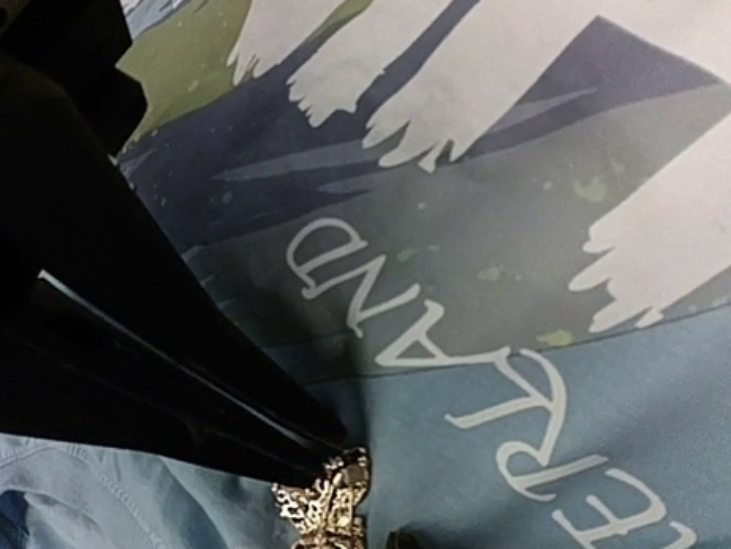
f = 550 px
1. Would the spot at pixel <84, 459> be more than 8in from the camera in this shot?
no
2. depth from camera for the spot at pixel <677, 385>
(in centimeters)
7.1cm
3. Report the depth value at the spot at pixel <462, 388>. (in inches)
3.6in
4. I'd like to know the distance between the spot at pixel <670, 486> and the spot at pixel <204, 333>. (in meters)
0.072m
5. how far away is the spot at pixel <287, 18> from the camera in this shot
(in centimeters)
12.7cm
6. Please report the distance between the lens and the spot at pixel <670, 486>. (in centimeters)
6.9cm
